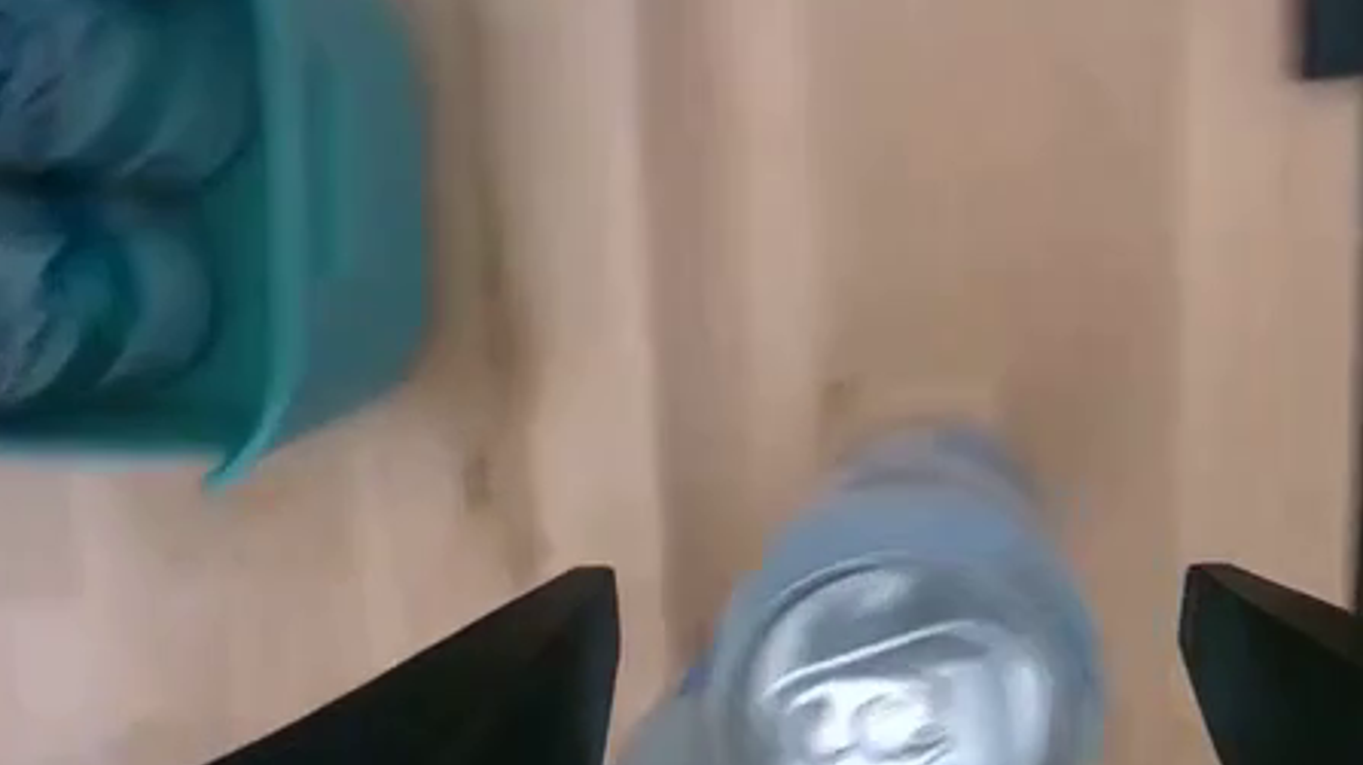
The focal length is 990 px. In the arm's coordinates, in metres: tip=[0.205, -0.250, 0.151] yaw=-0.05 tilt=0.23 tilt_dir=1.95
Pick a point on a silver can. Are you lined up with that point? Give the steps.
Silver can: at (904, 699)
Where the gripper would land: (913, 528)
Error right in the image ≈ -0.002 m
Error up in the image ≈ -0.025 m
Image right, in the arm's axes = (cos(yaw), sin(yaw)) = (cos(-0.05), sin(-0.05)) = (0.999, -0.050)
Image up, in the arm's axes = (-sin(yaw), cos(yaw)) = (0.050, 0.999)
Move = error right · image right + error up · image up = -0.002 · (0.999, -0.050) + (-0.025) · (0.050, 0.999) = (-0.003, -0.025) m
Goal = tip + move = (0.205, -0.250) + (-0.003, -0.025) = (0.202, -0.275) m
Length of the move = √((-0.003)² + (-0.025)²) = 0.025 m
Lined up (within 0.02 m)? 0.025 ≥ 0.02, so no
